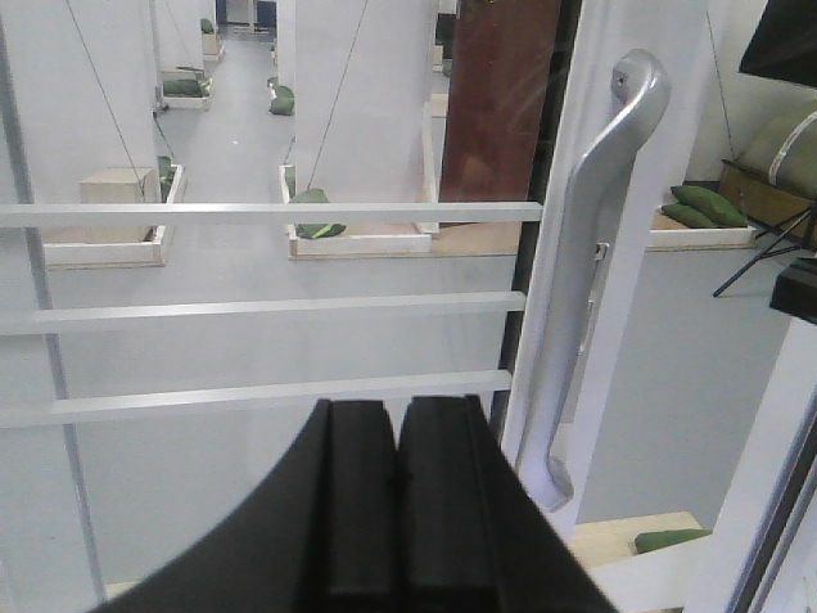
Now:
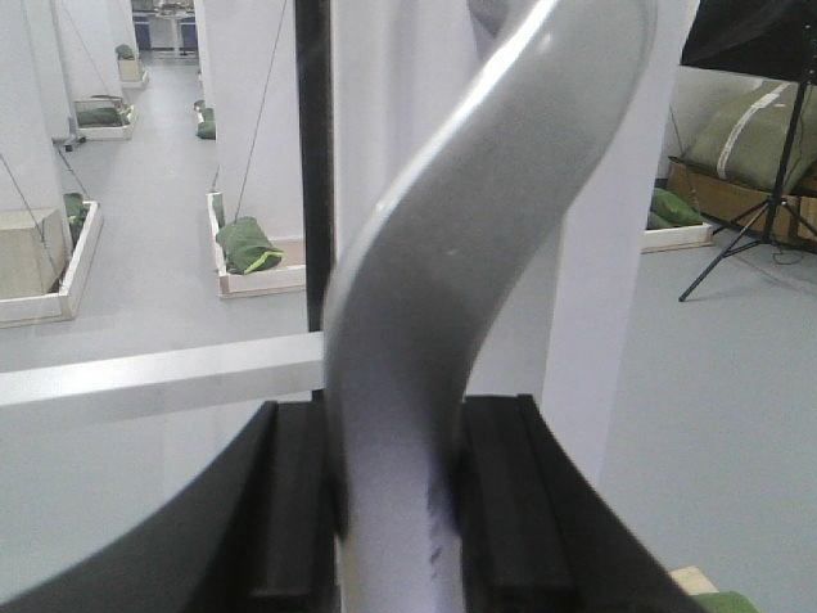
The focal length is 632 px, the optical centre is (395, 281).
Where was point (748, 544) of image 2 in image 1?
hidden
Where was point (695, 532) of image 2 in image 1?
[697, 488]
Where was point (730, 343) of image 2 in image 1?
[756, 337]
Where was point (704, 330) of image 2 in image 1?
[733, 324]
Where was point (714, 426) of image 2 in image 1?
[729, 405]
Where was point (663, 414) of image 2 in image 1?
[683, 391]
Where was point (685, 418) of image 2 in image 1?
[703, 396]
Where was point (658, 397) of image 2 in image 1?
[680, 377]
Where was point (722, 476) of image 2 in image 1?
[729, 446]
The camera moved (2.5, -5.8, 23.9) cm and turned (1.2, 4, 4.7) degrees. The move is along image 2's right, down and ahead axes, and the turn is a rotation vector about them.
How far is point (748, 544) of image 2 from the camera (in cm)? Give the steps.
Match in image 1: hidden, so can't triangulate
Estimated depth ≈ 138.3 cm
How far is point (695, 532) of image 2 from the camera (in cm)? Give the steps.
Match in image 1: (697, 488)
Lens distortion: small
Corrected for the turn = (697, 488) rotated by (-1.2, -4, -4.7) degrees = (662, 473)
Parallax in y = 473 - 532 = -59 px
Pixels from centre = 473 - 281 = 192 px
Depth = (focal length · move down - pixels from centre · move ahead) / parallax = (632 · (-5.8) - 192 · 23.9) / (-59) = (-3665.6 - 4588.8) / (-59) = -8254.4 / (-59) = 139.9 cm
